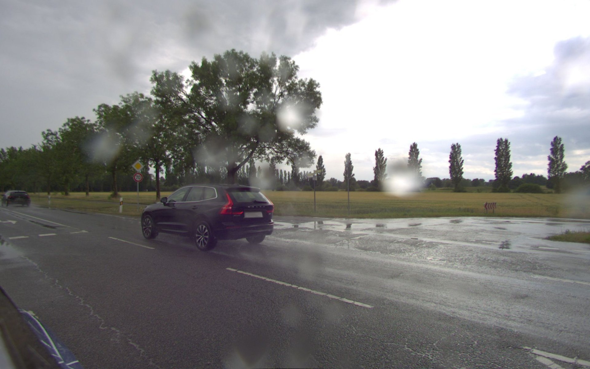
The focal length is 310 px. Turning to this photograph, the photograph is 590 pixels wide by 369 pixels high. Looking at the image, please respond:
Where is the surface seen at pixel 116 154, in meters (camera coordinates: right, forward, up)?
(-18.51, 32.71, 3.04)

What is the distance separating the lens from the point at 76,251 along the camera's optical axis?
728 centimetres

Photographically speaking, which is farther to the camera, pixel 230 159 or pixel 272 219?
pixel 230 159

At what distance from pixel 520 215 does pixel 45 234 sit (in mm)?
28723

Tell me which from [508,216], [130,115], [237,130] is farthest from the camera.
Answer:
[130,115]

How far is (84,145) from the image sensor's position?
37.7 meters

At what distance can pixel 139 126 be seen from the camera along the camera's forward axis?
104 feet

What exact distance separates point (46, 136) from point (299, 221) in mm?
45506

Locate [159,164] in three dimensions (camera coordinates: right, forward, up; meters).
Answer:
(-16.97, 39.62, 2.31)

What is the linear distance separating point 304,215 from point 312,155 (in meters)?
17.0

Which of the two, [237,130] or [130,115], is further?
[130,115]

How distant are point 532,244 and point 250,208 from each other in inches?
337

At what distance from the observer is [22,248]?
7.86 meters

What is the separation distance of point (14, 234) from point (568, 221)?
34.7 m

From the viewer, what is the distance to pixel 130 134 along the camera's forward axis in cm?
3148

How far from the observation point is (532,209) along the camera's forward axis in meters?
26.6

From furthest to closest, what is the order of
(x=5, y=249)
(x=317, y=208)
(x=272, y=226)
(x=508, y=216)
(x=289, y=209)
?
(x=508, y=216), (x=317, y=208), (x=5, y=249), (x=289, y=209), (x=272, y=226)

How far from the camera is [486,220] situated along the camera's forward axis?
23573mm

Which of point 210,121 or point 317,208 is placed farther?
point 210,121

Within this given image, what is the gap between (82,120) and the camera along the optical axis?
1719 inches

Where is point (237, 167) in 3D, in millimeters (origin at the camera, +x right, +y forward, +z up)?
(-4446, 26035, 1288)

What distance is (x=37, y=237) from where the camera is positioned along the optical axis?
9.76 m

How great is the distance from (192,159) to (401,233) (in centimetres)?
2429
